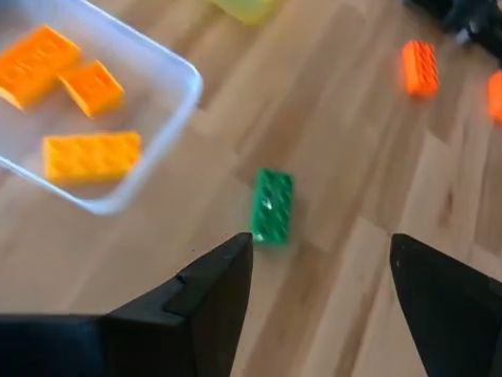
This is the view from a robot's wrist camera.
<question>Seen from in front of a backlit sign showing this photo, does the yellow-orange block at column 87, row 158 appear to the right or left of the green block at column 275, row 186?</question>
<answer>left</answer>
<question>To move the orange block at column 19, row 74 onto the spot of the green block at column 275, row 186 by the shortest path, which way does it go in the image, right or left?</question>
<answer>right</answer>
